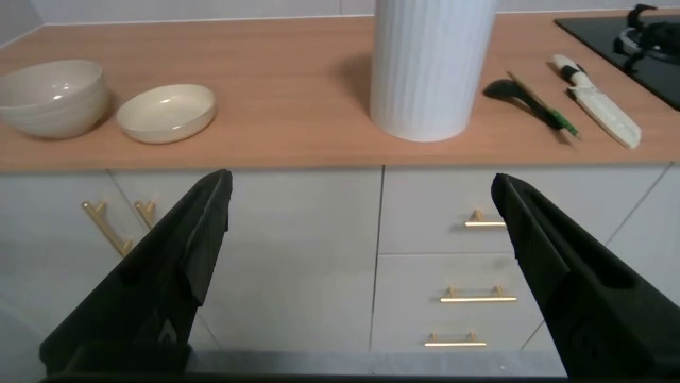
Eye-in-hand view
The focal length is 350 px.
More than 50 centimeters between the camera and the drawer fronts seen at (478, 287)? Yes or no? yes
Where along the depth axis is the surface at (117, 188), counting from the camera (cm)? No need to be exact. Looks like 49 centimeters.
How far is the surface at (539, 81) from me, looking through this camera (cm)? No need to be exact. Close to 57 centimeters.
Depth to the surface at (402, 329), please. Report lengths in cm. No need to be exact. Roughly 83 centimeters from the viewpoint.
